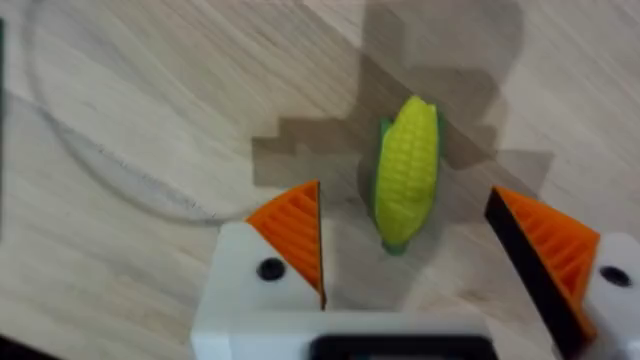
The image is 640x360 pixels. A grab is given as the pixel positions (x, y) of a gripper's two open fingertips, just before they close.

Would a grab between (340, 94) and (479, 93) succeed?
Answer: No

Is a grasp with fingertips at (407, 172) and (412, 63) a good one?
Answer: No

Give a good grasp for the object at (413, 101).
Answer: [[353, 172], [445, 177]]

